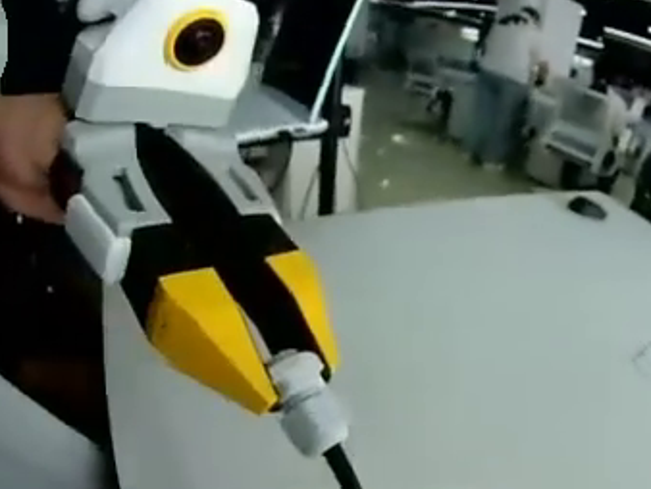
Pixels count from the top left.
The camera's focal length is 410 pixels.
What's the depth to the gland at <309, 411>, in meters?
About 0.111 meters
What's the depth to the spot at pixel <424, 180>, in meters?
About 2.978 meters
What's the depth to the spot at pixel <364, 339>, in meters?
About 0.409 meters
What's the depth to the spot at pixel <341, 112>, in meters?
About 0.705 meters
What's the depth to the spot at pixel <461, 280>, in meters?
About 0.517 meters
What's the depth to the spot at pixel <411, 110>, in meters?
About 4.431 meters
